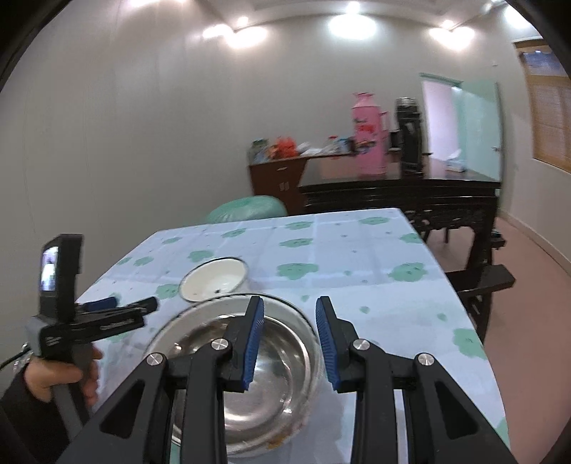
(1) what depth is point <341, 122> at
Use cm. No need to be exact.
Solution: Its depth is about 251 centimetres.
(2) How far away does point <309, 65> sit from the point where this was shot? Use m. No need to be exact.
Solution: The depth is 2.20 metres.
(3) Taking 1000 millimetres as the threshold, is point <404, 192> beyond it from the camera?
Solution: no
